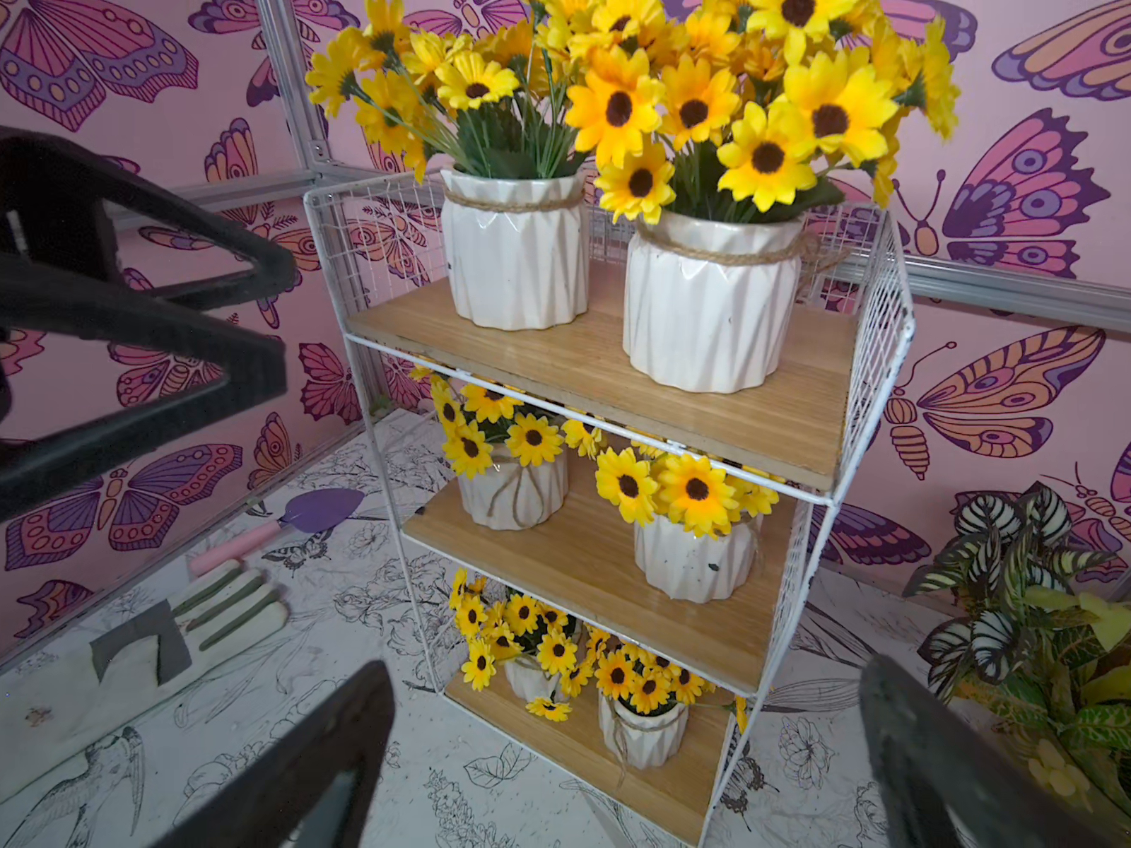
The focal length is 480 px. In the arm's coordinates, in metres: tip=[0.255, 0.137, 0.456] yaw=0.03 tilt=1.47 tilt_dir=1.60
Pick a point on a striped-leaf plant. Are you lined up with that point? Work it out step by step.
Striped-leaf plant: pixel (1002, 559)
Where the gripper would land if it went straight down: below the image
Offset right in the image ≈ 0.297 m
Offset up in the image ≈ 0.211 m
Image right, in the arm's axes = (cos(yaw), sin(yaw)) = (cos(0.03), sin(0.03)) = (1.000, 0.030)
Image up, in the arm's axes = (-sin(yaw), cos(yaw)) = (-0.030, 1.000)
Move = offset right × image right + offset up × image up = 0.297 × (1.000, 0.030) + 0.211 × (-0.030, 1.000) = (0.291, 0.220) m
New position = tip + move = (0.255, 0.137) + (0.291, 0.220) = (0.546, 0.357) m
Length of the move = √(0.291² + 0.220²) = 0.365 m
Lined up (within 0.02 m)? 0.365 ≥ 0.02, so no
